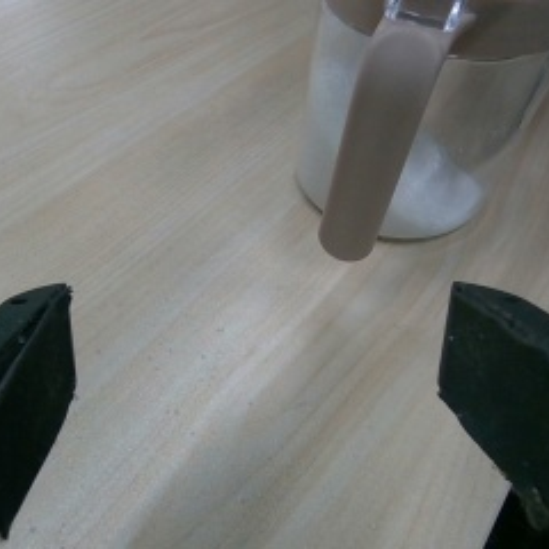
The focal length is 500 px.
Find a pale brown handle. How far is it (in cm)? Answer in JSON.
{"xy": [406, 51], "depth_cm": 11.5}
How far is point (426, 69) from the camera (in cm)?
11.5
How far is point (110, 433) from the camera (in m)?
0.148
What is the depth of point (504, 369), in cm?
7.9
